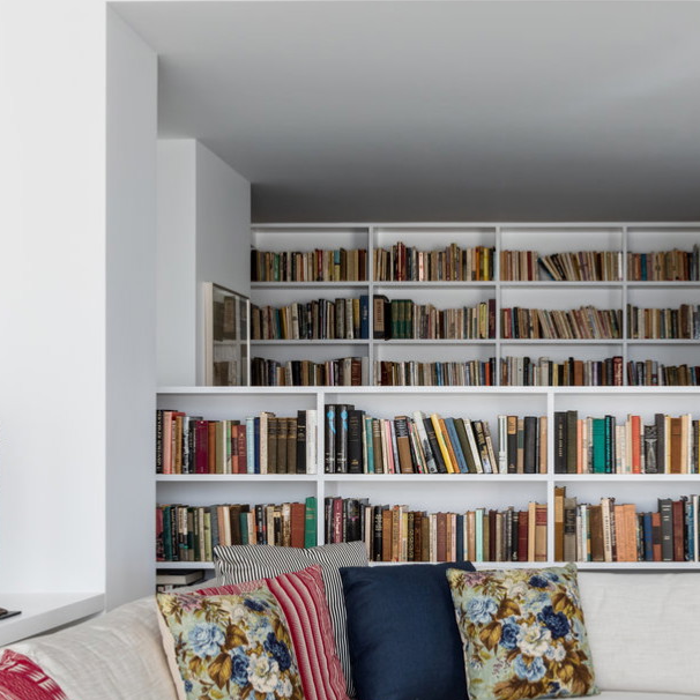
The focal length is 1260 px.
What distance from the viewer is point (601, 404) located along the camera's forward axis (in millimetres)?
5563

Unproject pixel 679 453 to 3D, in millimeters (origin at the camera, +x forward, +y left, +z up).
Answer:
(5289, -1374, -433)

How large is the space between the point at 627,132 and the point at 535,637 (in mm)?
2983

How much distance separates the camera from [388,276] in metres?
7.99

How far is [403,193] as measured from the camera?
23.6 feet

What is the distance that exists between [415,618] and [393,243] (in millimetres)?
4816

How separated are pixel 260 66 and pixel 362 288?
3455 mm

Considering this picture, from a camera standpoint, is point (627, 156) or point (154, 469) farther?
point (627, 156)

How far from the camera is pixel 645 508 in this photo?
5.46 m

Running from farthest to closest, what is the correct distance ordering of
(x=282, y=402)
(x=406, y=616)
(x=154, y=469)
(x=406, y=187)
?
1. (x=406, y=187)
2. (x=282, y=402)
3. (x=154, y=469)
4. (x=406, y=616)

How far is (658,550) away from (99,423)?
8.27 ft

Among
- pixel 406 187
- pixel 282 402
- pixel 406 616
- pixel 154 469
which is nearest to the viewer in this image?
pixel 406 616

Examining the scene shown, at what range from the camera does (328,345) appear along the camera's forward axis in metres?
8.12

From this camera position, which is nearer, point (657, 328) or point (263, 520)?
point (263, 520)

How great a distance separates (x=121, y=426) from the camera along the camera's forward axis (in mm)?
4139

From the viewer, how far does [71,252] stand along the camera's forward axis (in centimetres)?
400

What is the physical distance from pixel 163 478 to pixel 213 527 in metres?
0.29

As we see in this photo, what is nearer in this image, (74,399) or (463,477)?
(74,399)

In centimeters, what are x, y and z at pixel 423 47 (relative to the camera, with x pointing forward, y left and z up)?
(454, -26, 106)

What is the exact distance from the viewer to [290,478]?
5162 millimetres

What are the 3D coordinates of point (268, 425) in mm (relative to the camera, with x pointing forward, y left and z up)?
(5213, 338, -314)

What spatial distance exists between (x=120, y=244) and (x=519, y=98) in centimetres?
193

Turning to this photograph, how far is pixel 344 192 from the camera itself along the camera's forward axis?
7.14 m
